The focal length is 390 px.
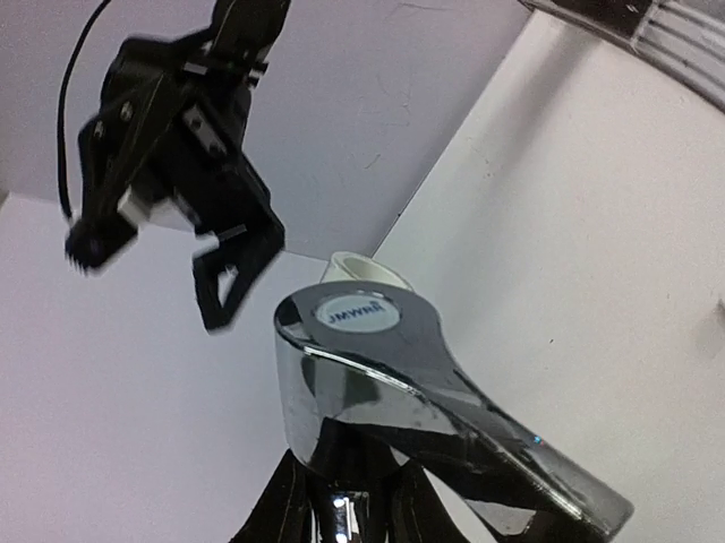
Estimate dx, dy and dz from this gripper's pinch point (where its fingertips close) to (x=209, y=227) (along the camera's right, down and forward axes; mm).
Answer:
(-98, -77, 154)

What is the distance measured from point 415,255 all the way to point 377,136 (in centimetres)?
25.5

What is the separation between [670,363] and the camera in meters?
0.295

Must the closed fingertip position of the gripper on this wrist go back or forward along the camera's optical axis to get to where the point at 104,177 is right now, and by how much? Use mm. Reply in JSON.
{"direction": "forward", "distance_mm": 69}

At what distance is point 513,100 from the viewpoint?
583mm

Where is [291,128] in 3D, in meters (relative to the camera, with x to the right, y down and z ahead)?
(-0.119, -0.264, 0.710)

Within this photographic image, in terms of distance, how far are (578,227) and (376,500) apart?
0.481 metres

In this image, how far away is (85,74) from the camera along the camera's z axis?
1.722ft

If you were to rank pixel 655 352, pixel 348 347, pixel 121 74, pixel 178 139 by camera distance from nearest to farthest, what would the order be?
1. pixel 348 347
2. pixel 178 139
3. pixel 121 74
4. pixel 655 352

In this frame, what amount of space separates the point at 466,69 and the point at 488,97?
0.073m

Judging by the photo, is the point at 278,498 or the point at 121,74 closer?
the point at 278,498

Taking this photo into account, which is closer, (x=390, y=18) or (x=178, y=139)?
(x=178, y=139)

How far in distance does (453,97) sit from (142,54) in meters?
0.612

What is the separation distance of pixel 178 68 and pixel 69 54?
1.654ft

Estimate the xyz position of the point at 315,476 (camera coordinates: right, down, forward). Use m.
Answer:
(-0.008, 0.042, 0.069)

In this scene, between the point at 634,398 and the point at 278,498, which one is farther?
the point at 634,398

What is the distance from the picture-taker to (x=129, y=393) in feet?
1.810

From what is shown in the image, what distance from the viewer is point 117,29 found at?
0.488 metres

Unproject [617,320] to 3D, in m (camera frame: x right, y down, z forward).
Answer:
(0.302, 0.064, 0.366)

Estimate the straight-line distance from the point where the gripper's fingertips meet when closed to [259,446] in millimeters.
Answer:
587

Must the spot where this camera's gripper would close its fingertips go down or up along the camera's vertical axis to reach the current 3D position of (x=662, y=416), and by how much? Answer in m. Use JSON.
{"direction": "down", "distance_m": 0.105}

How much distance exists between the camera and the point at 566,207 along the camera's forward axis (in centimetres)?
46.2

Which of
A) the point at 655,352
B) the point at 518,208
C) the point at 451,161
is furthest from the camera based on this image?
the point at 451,161

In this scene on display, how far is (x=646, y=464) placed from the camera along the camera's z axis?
11.24 inches

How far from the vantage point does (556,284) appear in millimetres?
460

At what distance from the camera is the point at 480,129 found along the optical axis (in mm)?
657

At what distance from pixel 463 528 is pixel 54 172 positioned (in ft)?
3.403
